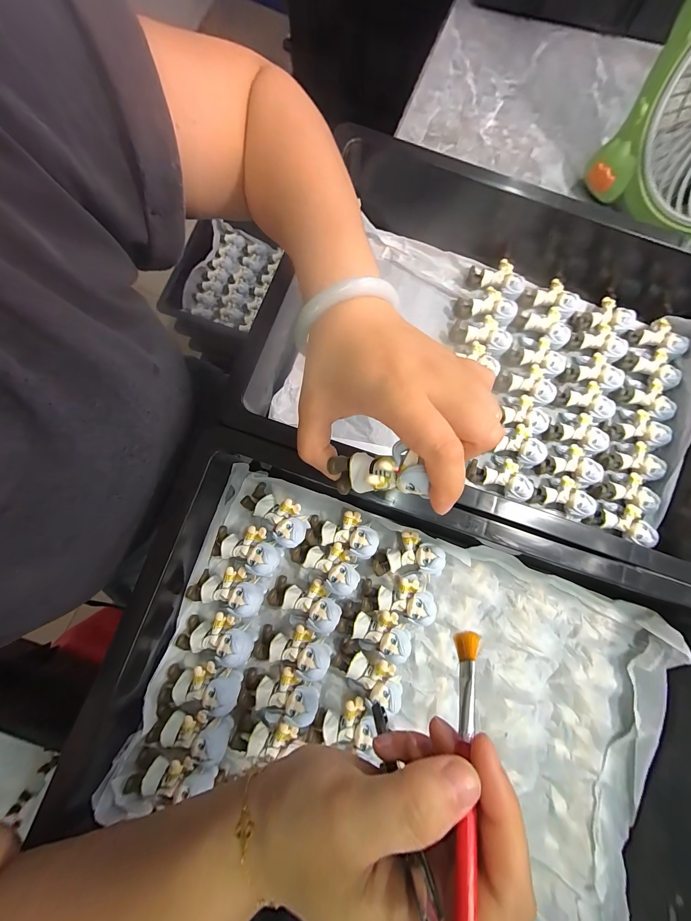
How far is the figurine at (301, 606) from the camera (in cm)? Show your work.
Opposite edges: (275, 582), (340, 617)
Actual size: about 6.4 cm
Size in the image = sqrt((340 - 275)^2 + (617 - 582)^2) = 74 px
Focal length: about 310 px
Depth = focal length * actual size / size in the image = 310 * 6.4 / 74 = 26.8 cm
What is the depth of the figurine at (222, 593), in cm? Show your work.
Opposite edges: (190, 586), (258, 611)
Actual size: about 6.2 cm
Size in the image = sqrt((258 - 190)^2 + (611 - 586)^2) = 72 px
Depth = focal length * actual size / size in the image = 310 * 6.2 / 72 = 26.7 cm
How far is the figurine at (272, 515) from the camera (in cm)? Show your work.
Opposite edges: (255, 487), (302, 541)
Actual size: about 6.4 cm
Size in the image = sqrt((302 - 255)^2 + (541 - 487)^2) = 72 px
Depth = focal length * actual size / size in the image = 310 * 6.4 / 72 = 27.6 cm
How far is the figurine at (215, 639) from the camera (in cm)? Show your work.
Opposite edges: (186, 623), (253, 649)
Actual size: about 6.0 cm
Size in the image = sqrt((253 - 186)^2 + (649 - 623)^2) = 72 px
Depth = focal length * actual size / size in the image = 310 * 6.0 / 72 = 25.8 cm
